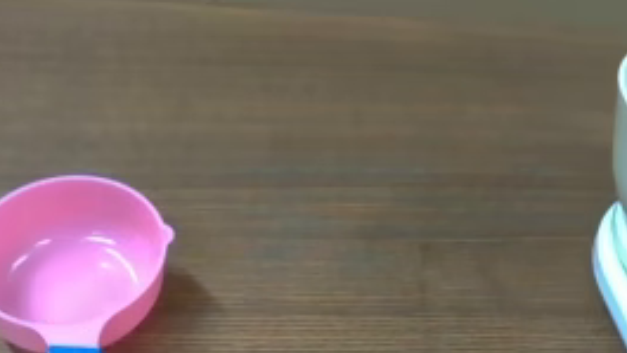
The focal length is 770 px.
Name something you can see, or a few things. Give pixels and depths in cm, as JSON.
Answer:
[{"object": "scoop", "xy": [69, 283], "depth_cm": 33.5}]

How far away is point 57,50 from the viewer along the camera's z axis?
0.52 meters

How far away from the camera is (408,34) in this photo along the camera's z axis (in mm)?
585

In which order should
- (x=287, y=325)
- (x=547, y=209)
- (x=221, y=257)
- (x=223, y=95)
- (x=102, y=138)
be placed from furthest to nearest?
1. (x=223, y=95)
2. (x=102, y=138)
3. (x=547, y=209)
4. (x=221, y=257)
5. (x=287, y=325)

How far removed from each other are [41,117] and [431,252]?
0.24 metres

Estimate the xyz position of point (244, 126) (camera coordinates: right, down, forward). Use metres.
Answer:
(-0.039, -0.030, 0.459)

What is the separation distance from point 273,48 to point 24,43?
16.3cm

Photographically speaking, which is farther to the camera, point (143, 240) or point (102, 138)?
point (102, 138)

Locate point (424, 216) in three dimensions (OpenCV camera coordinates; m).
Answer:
(0.059, 0.021, 0.400)

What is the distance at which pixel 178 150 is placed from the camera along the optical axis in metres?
0.44

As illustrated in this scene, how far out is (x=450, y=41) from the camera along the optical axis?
578mm

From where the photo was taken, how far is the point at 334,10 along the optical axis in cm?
60.8

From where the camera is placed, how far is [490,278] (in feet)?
1.19

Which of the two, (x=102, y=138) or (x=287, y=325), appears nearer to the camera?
(x=287, y=325)

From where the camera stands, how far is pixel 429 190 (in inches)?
16.48

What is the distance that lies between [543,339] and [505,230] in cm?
7.4

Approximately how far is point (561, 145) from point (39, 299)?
12.06 inches

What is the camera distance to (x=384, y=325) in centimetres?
33.5
